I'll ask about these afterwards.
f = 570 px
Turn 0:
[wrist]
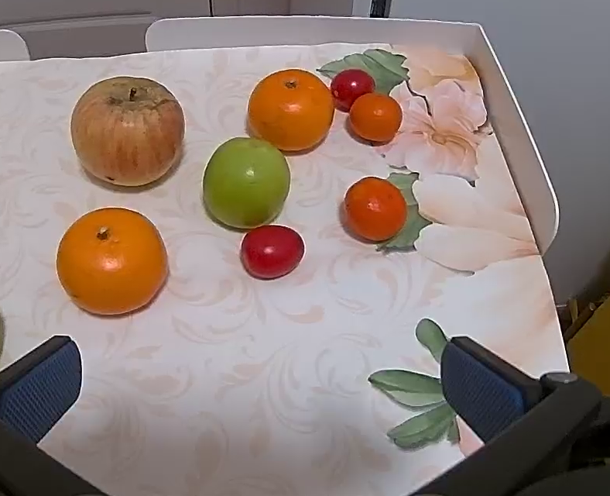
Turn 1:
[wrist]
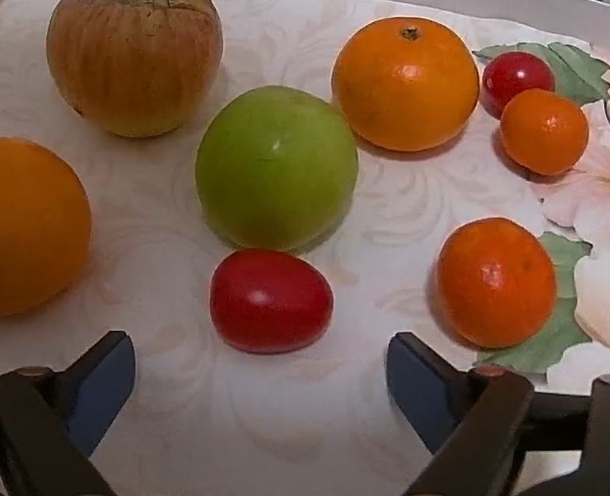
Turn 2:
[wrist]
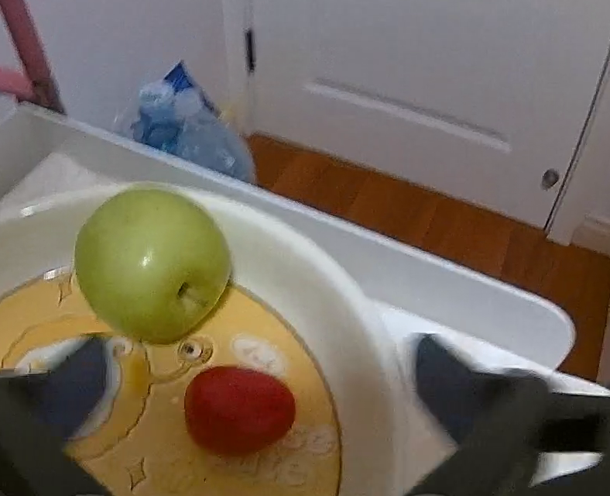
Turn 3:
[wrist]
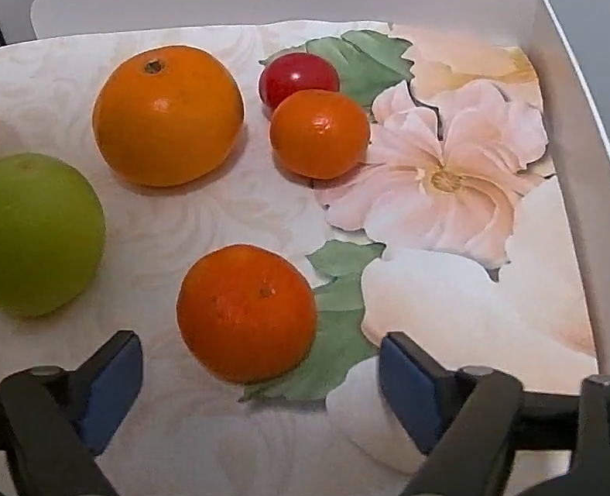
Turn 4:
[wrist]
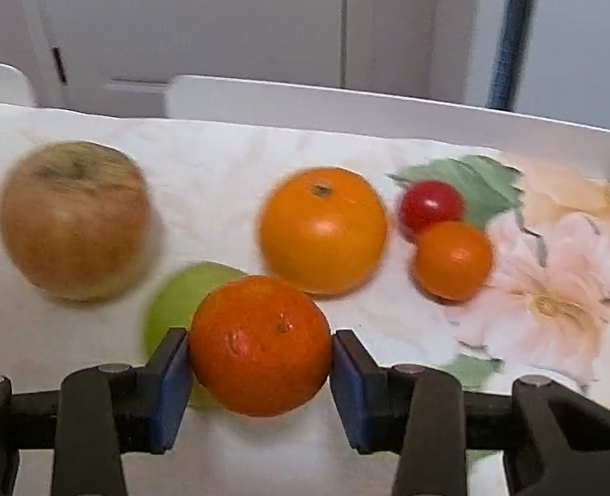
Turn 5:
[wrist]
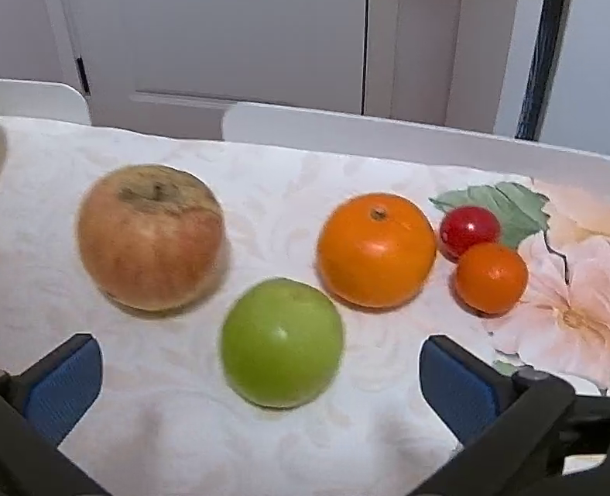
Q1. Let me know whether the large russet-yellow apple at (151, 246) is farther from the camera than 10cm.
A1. yes

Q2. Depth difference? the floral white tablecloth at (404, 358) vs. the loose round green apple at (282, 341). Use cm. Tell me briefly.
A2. 4.1cm.

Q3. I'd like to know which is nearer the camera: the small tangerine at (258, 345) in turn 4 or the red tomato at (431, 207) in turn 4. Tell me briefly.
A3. Going with the small tangerine.

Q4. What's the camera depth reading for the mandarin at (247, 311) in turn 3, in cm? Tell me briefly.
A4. Roughly 15.5cm from the viewpoint.

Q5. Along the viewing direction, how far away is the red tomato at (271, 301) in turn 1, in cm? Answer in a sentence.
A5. The depth is 16.2cm.

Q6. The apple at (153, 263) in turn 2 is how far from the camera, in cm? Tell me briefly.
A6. Maybe 18.8cm.

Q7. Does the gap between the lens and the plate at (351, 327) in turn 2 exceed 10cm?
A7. yes

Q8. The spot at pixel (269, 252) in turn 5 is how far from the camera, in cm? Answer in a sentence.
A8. It's 32.0cm away.

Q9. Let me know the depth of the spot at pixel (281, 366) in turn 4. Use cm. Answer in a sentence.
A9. The depth is 13.1cm.

